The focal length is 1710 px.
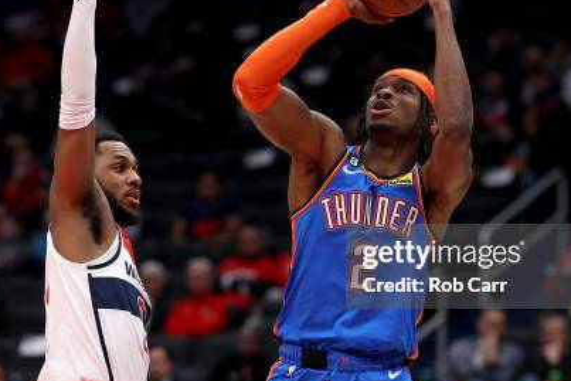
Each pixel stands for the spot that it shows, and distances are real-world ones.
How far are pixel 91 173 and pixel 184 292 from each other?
336 inches

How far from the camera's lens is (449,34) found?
6.47 m

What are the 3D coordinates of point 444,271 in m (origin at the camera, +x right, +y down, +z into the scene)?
(0.86, 0.44, 9.27)

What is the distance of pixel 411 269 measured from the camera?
6.53 meters

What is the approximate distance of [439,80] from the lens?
6474 millimetres

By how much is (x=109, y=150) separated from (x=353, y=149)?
979mm

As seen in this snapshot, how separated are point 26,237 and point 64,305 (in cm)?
1001

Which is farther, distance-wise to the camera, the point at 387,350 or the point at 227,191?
the point at 227,191

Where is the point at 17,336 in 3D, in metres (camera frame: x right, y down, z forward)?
(-2.28, 1.24, 14.59)

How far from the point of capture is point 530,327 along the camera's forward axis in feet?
43.6

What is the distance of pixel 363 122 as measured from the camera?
22.6 feet

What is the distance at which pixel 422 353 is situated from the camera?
1361 centimetres

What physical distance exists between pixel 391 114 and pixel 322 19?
1.50ft

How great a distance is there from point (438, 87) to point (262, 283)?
25.2 ft

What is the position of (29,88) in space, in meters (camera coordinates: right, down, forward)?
(-2.85, -1.13, 18.96)

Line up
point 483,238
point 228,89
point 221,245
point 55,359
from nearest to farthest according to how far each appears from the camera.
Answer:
point 55,359, point 483,238, point 221,245, point 228,89

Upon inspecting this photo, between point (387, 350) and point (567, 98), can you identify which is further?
point (567, 98)

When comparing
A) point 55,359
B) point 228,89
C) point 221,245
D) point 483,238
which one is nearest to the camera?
point 55,359

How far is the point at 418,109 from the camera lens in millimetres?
6666

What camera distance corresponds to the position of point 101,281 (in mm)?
6154

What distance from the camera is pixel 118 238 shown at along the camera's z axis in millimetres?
6286

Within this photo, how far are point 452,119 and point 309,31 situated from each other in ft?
2.09

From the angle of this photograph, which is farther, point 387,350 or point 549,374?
point 549,374
